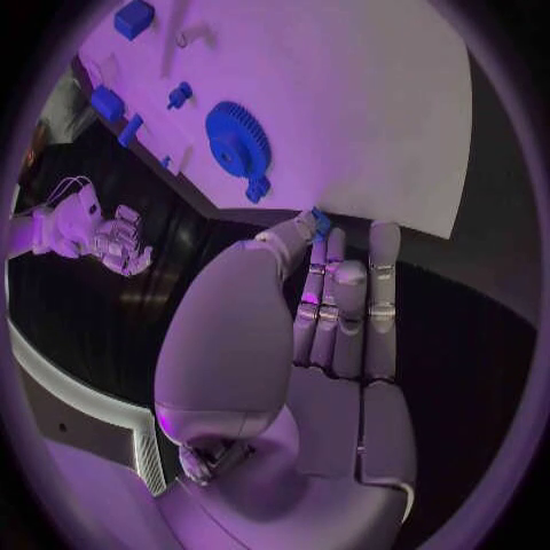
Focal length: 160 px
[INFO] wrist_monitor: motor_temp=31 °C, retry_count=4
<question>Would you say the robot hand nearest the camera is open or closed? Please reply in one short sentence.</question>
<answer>The nearest hand is mostly open, with its fingers extended.</answer>
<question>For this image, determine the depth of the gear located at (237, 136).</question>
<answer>9.5 centimetres</answer>
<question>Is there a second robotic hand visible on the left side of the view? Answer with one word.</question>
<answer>Yes</answer>
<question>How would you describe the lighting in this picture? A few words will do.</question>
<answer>Dim, with a strong purple tint</answer>
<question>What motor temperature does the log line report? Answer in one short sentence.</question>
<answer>The log reports a motor temperature of 31 °C.</answer>
